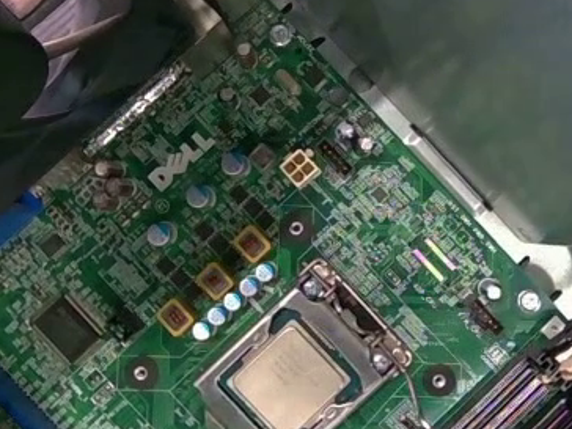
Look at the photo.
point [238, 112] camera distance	9.1in
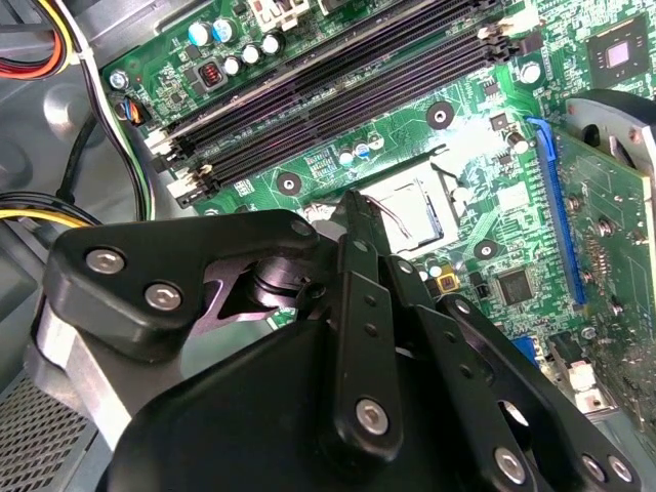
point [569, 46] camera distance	6.4in
